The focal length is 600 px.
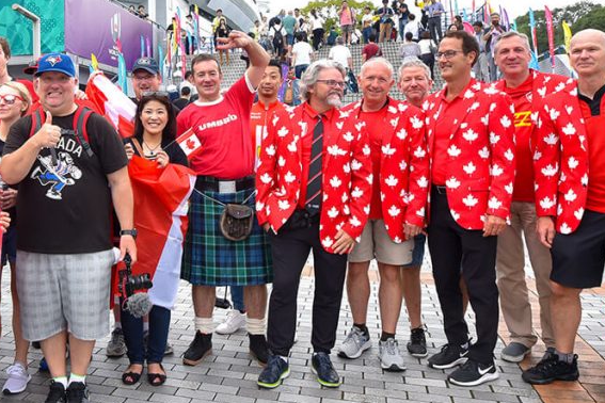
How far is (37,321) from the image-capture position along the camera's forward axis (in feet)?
10.4

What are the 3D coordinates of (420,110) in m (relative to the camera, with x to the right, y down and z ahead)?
(0.78, -0.61, 4.04)

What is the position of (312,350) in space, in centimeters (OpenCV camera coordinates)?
(6, 104, 434)

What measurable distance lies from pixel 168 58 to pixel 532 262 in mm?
21134

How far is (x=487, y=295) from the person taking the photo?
3.76m

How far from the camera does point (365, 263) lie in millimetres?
4103

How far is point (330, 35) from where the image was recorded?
25.1 metres

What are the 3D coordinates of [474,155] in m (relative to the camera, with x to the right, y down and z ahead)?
(1.02, -0.28, 3.68)

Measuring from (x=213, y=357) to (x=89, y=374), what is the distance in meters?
0.84

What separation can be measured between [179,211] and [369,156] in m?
1.24

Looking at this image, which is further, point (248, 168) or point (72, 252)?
point (248, 168)

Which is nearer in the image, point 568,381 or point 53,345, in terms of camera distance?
point 53,345

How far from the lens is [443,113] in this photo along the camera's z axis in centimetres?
385

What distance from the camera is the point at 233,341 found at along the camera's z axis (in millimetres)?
4638

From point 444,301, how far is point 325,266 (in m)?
0.85

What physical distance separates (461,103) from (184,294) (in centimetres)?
341

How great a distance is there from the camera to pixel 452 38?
12.5 ft

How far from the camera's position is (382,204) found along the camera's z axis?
3.93m

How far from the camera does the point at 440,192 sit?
388cm

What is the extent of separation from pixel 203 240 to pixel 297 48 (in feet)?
41.0

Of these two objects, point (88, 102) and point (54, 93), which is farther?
point (88, 102)
